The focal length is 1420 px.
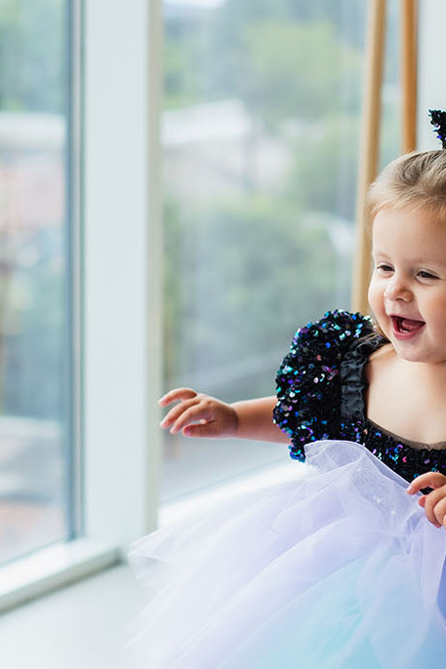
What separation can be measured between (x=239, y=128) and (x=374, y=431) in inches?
75.0

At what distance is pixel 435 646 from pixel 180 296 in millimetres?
1990

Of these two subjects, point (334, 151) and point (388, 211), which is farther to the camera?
point (334, 151)

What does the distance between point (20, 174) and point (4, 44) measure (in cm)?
23

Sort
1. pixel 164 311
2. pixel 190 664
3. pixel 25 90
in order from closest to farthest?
pixel 190 664 → pixel 25 90 → pixel 164 311

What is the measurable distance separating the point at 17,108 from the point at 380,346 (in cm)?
116

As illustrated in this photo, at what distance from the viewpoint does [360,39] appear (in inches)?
139

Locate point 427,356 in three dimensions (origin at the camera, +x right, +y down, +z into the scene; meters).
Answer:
(0.20, 0.02, 1.37)

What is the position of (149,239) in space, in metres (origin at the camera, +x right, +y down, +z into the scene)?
(-0.13, -0.17, 2.47)

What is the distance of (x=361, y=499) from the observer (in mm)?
1299

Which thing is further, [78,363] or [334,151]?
[334,151]

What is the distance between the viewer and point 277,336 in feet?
11.3

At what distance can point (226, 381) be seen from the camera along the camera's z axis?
3289 millimetres

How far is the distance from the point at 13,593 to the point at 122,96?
0.86 m

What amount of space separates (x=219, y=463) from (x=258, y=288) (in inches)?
17.3

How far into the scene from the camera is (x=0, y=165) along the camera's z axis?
97.1 inches

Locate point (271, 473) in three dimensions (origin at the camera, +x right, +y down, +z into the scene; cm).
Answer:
(11, 32, 327)

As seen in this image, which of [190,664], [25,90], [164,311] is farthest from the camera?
[164,311]

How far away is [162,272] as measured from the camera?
2.66 meters

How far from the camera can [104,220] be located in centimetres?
250

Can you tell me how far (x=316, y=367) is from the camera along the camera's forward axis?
1495 millimetres

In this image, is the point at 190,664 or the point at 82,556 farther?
the point at 82,556

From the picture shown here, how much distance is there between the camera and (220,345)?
325 centimetres
